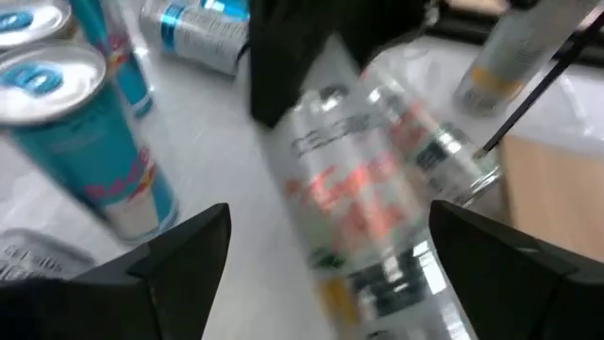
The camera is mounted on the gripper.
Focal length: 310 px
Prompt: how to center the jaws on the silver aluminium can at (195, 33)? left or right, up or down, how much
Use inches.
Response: Left by 4.5 in / up by 3.0 in

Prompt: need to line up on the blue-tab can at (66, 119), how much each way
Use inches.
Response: Left by 4.3 in / up by 1.2 in

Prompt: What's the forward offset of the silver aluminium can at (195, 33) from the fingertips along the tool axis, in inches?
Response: Approx. 9.3 in

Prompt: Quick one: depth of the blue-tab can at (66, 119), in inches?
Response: Approx. 5.0 in

